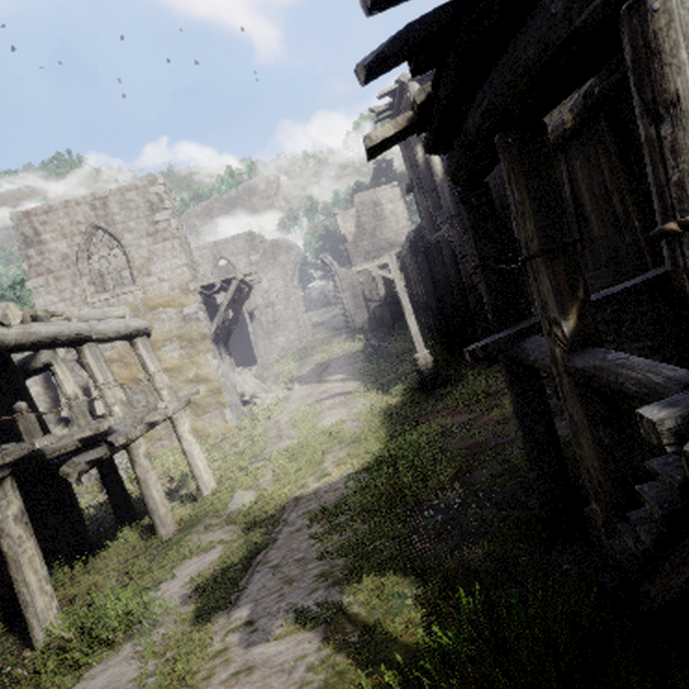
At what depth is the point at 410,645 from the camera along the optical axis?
5.85 m

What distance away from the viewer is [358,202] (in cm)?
5046

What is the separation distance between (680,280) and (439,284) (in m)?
24.7

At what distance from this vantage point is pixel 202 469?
16.8 meters

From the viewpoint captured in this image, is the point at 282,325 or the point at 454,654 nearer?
the point at 454,654

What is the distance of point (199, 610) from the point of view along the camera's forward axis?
8483mm

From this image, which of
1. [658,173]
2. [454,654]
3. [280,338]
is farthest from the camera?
[280,338]

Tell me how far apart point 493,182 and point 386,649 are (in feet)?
58.5

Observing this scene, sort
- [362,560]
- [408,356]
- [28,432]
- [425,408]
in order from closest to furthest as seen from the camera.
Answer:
[362,560] → [28,432] → [425,408] → [408,356]

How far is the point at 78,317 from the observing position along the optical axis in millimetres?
14471

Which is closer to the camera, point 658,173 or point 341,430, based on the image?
point 658,173

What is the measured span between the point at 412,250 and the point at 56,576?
20.6 meters

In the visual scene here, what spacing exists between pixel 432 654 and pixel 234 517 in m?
7.30

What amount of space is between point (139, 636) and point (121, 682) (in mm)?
777

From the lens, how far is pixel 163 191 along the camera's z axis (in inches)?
1031

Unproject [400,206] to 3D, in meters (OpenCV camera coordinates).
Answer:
(4.96, -12.15, 50.40)

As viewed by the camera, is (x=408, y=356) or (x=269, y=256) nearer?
(x=408, y=356)

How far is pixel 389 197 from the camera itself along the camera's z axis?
50400 millimetres

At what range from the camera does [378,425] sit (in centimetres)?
1572

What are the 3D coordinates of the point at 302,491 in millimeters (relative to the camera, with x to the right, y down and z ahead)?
(-760, 2881, 12950)

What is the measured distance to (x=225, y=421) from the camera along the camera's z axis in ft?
86.7

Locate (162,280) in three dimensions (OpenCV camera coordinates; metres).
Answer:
(-7.57, -2.89, 26.25)

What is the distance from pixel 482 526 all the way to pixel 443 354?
16977mm
